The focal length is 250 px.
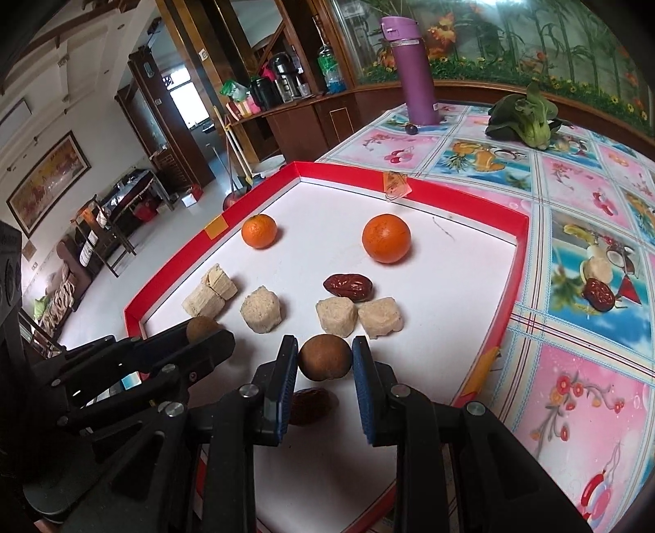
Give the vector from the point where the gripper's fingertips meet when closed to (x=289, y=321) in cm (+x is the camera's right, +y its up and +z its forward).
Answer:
(-2.4, 0.7, 3.7)

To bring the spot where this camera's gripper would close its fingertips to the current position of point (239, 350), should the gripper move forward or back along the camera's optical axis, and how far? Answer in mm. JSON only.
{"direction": "forward", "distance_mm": 31}

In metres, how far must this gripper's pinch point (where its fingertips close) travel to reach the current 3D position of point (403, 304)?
0.056

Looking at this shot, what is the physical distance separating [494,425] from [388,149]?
1.194 ft

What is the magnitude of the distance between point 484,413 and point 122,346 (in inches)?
6.88

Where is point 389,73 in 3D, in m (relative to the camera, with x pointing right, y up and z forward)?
(0.336, 1.048, 0.950)

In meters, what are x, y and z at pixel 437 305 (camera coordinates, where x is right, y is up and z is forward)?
(0.070, -0.018, 0.145)

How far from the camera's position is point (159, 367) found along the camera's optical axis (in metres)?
0.095

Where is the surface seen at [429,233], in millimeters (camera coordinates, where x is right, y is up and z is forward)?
(83, 35, 186)

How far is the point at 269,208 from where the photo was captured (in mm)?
276

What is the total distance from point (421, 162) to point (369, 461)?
31.3 centimetres

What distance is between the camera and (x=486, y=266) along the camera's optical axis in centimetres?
15.1

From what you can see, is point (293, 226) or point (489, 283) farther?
point (293, 226)

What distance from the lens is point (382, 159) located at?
0.312 meters

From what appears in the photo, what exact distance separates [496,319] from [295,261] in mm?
153

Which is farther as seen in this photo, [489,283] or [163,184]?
[163,184]

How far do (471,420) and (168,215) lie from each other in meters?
3.655

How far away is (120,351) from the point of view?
0.105 meters

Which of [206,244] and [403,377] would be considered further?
[206,244]

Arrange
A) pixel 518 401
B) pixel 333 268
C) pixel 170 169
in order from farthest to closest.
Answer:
pixel 170 169 → pixel 333 268 → pixel 518 401

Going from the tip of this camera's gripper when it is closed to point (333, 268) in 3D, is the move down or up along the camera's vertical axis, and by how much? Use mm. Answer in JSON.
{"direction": "up", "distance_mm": 43}

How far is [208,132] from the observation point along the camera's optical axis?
340.9 cm

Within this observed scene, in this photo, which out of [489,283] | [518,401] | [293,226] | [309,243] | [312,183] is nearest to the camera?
[518,401]

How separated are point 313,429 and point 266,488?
0.045m

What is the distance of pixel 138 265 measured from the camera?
2210mm

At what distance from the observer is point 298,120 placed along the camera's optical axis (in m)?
1.282

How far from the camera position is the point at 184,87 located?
3.282 meters
